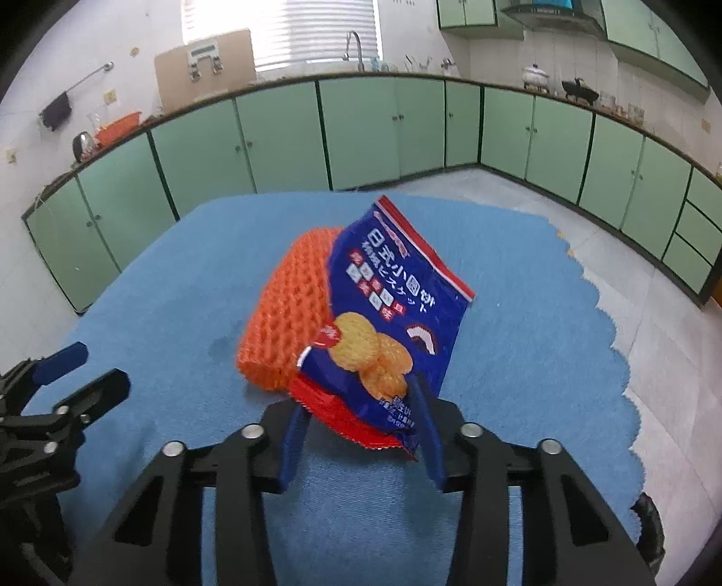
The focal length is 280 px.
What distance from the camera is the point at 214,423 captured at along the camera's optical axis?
0.445 ft

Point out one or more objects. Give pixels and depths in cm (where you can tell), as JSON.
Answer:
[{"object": "blue biscuit wrapper", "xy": [388, 315], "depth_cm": 13.3}, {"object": "blue tablecloth", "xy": [158, 288], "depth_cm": 24.0}, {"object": "orange foam fruit net", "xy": [289, 315]}]

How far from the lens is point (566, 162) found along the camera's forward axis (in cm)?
127.9

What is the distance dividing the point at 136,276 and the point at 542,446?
0.408m

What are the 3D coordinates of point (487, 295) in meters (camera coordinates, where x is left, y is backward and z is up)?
(-0.093, -0.191, 0.008)

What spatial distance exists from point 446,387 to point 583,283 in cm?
16.0

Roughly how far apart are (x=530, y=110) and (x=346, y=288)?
2150 mm

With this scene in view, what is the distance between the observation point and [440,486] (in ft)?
0.207

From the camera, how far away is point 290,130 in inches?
46.10

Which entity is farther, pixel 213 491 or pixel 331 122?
pixel 331 122

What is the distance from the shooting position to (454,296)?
173mm

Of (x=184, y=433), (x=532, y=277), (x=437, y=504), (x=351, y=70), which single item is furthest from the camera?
(x=351, y=70)

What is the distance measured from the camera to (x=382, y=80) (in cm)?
118.1

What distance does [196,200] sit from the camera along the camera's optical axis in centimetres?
113.3

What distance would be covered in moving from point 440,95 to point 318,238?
1.925m

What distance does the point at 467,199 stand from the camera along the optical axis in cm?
150.8

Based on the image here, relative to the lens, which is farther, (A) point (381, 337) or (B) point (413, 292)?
(B) point (413, 292)

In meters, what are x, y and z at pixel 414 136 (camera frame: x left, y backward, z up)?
(-0.339, -1.531, 1.103)
